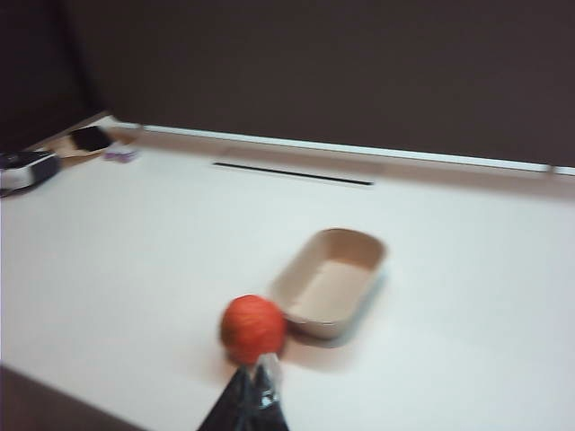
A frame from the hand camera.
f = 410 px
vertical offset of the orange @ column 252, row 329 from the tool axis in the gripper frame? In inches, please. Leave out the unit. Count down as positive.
10.0
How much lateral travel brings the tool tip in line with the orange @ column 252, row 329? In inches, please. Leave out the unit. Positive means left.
1.5
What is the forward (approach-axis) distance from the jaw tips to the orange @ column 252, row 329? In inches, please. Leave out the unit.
9.7
